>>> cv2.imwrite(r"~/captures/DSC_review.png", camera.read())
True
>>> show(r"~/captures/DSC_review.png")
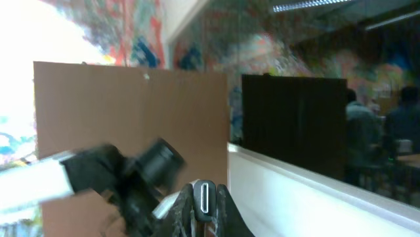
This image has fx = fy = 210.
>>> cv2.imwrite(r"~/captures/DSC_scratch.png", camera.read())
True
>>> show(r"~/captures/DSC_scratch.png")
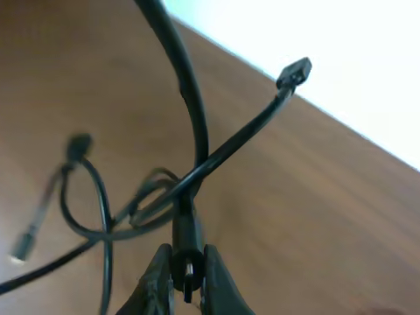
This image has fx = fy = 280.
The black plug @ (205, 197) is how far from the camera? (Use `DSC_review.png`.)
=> About 0.08 m.
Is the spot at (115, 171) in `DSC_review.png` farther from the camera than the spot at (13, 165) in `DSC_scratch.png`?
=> No.
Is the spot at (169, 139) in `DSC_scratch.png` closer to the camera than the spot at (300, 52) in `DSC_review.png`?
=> Yes.
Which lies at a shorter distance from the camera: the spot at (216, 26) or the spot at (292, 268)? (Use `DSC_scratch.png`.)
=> The spot at (292, 268).
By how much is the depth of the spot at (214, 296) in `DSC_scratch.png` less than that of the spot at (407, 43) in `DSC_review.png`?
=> 3.29 m.
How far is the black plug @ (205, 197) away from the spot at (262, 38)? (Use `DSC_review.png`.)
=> About 3.13 m.
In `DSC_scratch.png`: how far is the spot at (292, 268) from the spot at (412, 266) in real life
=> About 0.16 m.
